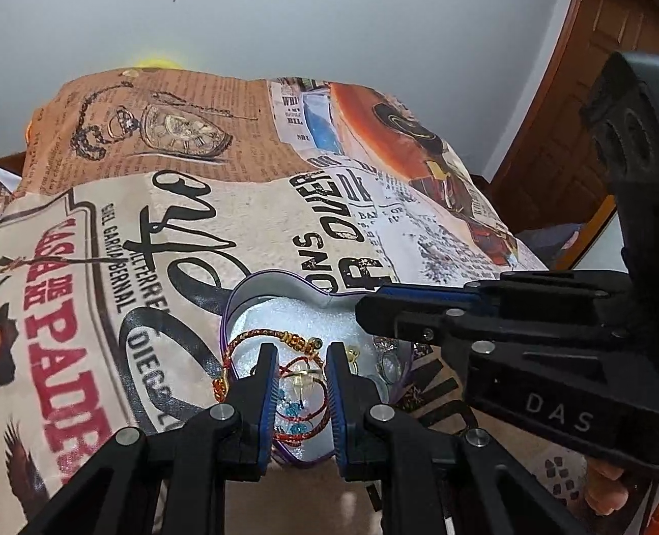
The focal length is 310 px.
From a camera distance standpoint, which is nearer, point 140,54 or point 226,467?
point 226,467

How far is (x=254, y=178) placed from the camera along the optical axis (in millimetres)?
330

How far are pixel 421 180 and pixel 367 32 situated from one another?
1.018 meters

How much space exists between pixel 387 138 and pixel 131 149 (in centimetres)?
43.5

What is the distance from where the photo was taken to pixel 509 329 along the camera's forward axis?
0.086 metres

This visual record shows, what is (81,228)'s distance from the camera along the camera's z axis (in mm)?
205

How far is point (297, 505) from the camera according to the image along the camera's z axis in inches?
4.83

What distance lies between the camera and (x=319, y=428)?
0.432ft

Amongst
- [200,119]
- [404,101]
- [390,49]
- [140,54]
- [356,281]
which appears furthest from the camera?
[404,101]

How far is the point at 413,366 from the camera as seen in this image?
0.185m

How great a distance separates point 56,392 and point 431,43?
5.569 ft

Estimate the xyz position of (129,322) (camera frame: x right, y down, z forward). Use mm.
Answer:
(-112, 31, 149)

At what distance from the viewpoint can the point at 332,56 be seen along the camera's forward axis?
1111 mm

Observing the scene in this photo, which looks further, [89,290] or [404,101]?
[404,101]

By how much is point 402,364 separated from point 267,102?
55.6cm

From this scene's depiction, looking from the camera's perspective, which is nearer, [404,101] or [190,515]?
[190,515]

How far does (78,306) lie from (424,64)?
1.641 meters

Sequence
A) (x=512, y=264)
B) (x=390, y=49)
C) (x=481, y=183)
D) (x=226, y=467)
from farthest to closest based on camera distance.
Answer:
(x=481, y=183) > (x=390, y=49) > (x=512, y=264) > (x=226, y=467)

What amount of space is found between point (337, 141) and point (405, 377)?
0.474 meters

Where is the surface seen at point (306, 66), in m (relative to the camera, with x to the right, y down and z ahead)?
(-0.080, -0.840, 1.113)

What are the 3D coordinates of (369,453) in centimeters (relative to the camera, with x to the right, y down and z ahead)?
(1.1, 4.6, 6.8)

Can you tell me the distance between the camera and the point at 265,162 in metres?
0.385

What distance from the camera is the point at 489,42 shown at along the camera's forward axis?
1.218 metres
